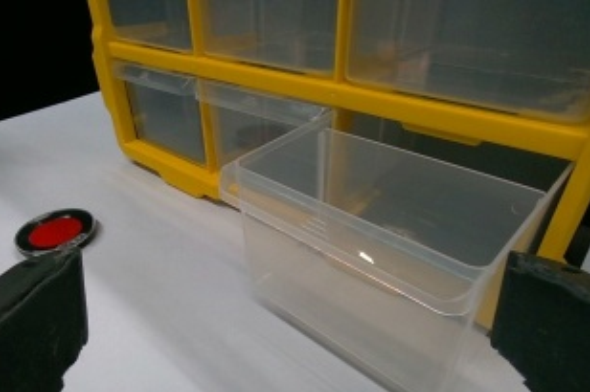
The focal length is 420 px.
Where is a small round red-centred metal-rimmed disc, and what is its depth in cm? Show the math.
Location: (60, 230)
Edge pixels: (15, 239), (94, 223)
Apparent size = √((94 - 15)² + (239 - 223)²) = 81 px
Physical size ≈ 6.1 cm
Depth = focal length × physical size / apparent size = 420 × 6.1 / 81 = 31.6 cm
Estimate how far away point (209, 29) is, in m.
0.290
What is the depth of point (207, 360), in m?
0.229
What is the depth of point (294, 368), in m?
0.222
